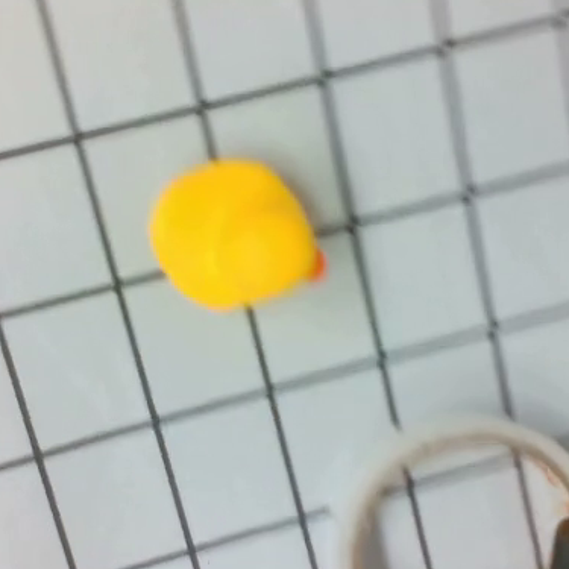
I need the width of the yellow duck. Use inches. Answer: 1.9 inches.
